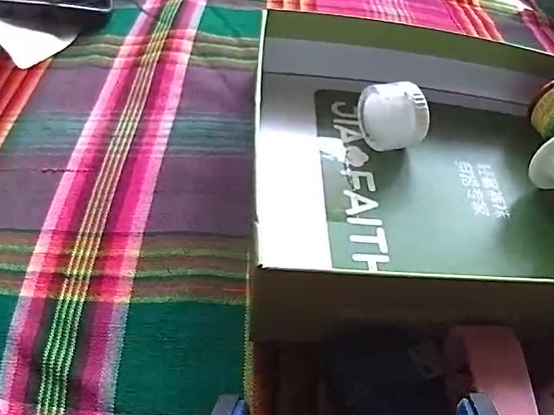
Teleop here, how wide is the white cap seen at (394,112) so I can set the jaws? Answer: 2.7 cm
